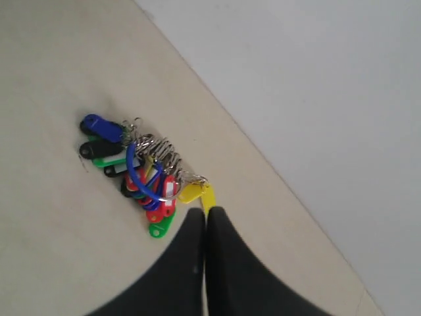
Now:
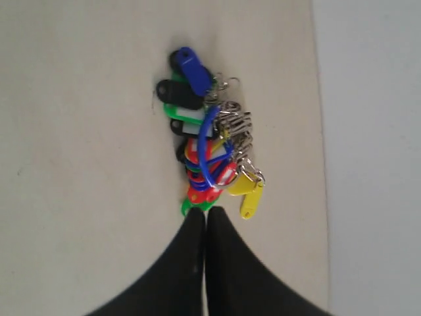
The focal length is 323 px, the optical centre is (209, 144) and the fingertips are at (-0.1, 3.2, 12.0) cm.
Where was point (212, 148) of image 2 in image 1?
[145, 173]
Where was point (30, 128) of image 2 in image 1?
out of view
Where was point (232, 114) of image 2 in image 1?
[151, 144]
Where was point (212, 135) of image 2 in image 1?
[139, 164]
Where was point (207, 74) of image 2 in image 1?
[115, 125]
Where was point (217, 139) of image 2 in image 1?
[145, 165]
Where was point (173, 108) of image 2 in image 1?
[100, 159]
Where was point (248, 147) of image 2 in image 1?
[179, 162]
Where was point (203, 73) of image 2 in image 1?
[112, 126]
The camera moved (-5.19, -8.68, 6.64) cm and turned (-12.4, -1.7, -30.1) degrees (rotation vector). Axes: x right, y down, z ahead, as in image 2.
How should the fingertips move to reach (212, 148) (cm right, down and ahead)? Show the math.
Same point in image 1: (145, 173)
Lens distortion: small
With the camera's turn undone = (145, 173) rotated by (12.4, 1.7, 30.1) degrees = (166, 72)
Disparity in y = 72 - 148 = -76 px
Pixels from centre = 72 - 144 = -72 px
Depth = (focal length * move down - pixels from centre * move ahead) / disparity = (323 * (-8.68) - (-72) * 6.64) / (-76) = (-2803.64 - (-478.08)) / (-76) = -2325.56 / (-76) = 30.6 cm
Right of the camera = (x - centre x) * depth / focal length = (212 - 209) * 30.6 / 323 = 0.3 cm
Down from the camera = (y - centre y) * depth / focal length = (148 - 144) * 30.6 / 323 = 0.4 cm
Offset = (right, down, depth) - fingertips = (0.3, 0.4, 30.6) - (-0.1, 3.2, 12.0) = (0.4, -2.8, 18.6) cm
Is that point where the fingertips would close? no
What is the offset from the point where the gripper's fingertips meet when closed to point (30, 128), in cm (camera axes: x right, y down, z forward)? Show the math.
Same point in image 1: out of view, so can't triangulate
Estimated depth ≈ 23.3 cm
Right of the camera ≈ -12.7 cm
Down from the camera ≈ -1.2 cm
Offset = (right, down, depth) - fingertips = (-12.7, -1.2, 23.3) - (-0.1, 3.2, 12.0) = (-12.6, -4.4, 11.3) cm
Is that point where the fingertips would close? no
